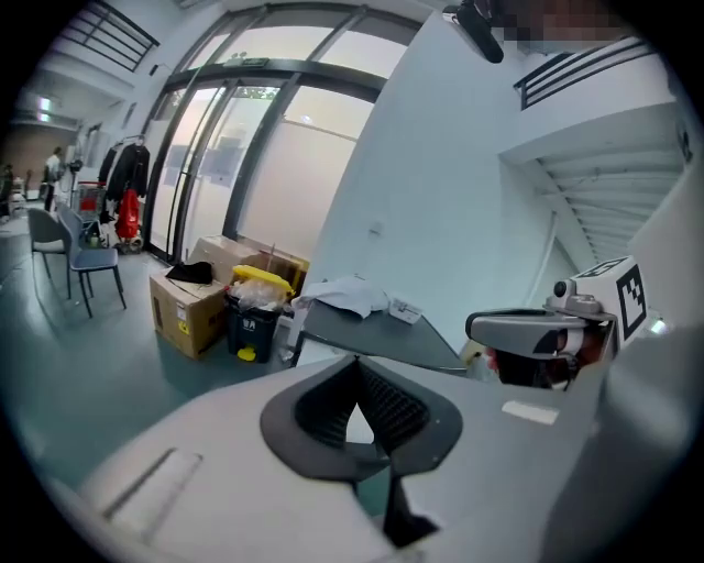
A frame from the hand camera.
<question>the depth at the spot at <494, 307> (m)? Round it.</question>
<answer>1.40 meters</answer>
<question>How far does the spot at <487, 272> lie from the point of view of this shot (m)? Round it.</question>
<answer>1.29 meters</answer>
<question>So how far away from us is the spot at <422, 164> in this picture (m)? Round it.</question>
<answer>1.04 meters</answer>
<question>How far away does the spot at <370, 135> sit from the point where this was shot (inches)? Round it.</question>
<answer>38 inches</answer>
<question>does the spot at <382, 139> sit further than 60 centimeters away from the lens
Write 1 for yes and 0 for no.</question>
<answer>1</answer>
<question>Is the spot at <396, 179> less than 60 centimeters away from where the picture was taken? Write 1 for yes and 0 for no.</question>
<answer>0</answer>
